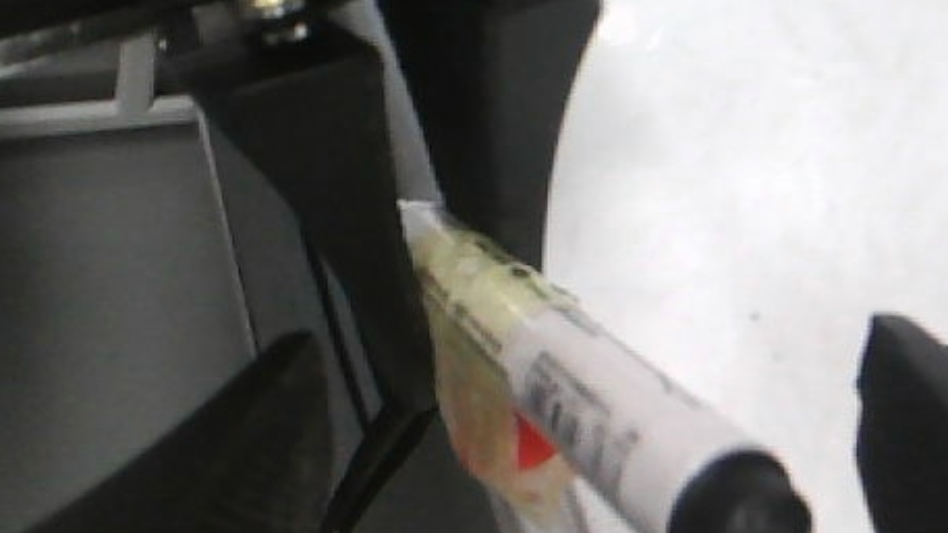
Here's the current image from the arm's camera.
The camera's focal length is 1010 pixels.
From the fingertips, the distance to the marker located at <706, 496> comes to 2.1 centimeters.
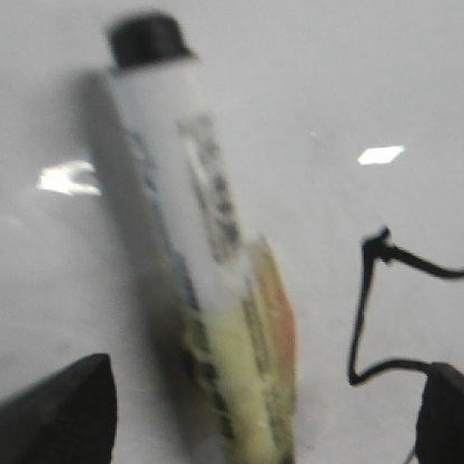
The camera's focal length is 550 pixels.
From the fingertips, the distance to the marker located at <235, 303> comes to 2.8 centimeters.
